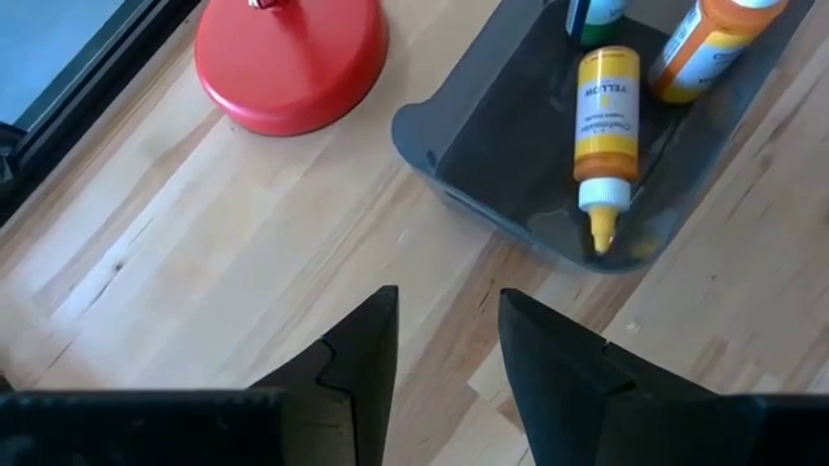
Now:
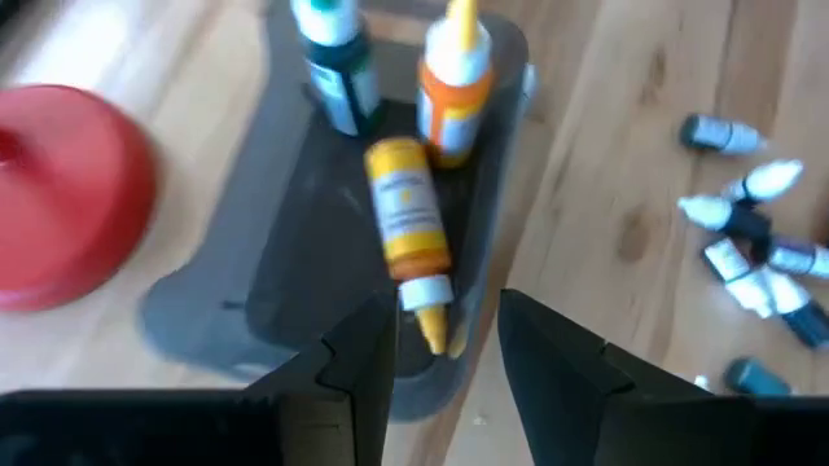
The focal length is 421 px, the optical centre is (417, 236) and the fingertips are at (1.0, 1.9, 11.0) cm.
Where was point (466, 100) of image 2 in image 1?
[745, 25]
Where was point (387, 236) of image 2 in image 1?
[580, 136]
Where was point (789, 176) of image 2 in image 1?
out of view
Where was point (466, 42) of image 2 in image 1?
out of view
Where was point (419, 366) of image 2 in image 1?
[583, 254]
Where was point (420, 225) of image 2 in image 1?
[613, 129]
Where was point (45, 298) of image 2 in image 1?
[284, 127]
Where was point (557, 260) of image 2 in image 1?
[752, 206]
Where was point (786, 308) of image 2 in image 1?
out of view
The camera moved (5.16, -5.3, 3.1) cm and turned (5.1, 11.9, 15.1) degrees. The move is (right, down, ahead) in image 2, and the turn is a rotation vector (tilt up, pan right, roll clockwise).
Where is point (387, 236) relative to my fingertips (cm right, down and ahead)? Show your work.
In image 1: (580, 136)
Lens distortion: small
With the camera's turn undone = (580, 136) rotated by (-5.1, -11.9, -15.1) degrees = (460, 153)
Parallax in y = 153 - 236 = -83 px
Pixels from centre = 153 - 236 = -83 px
Depth = (focal length · move down - pixels from centre · move ahead) / parallax = (421 · (-5.3) - (-83) · 3.1) / (-83) = (-2231.3 - (-257.3)) / (-83) = -1974 / (-83) = 23.8 cm
Right of the camera = (x - centre x) · depth / focal length = (387 - 417) · 23.8 / 421 = -1.7 cm
Down from the camera = (y - centre y) · depth / focal length = (236 - 236) · 23.8 / 421 = 0.0 cm
Offset = (right, down, depth) - fingertips = (-1.7, 0.0, 23.8) - (1.0, 1.9, 11.0) = (-2.7, -1.9, 12.8) cm
Is that point where the fingertips would close? no
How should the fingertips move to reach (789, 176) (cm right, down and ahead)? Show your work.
In image 1: out of view, so can't triangulate
Estimated depth ≈ 22.6 cm
Right of the camera ≈ 20.3 cm
Down from the camera ≈ -3.3 cm
Offset = (right, down, depth) - fingertips = (20.3, -3.3, 22.6) - (1.0, 1.9, 11.0) = (19.3, -5.2, 11.6) cm
Is that point where the fingertips would close? no
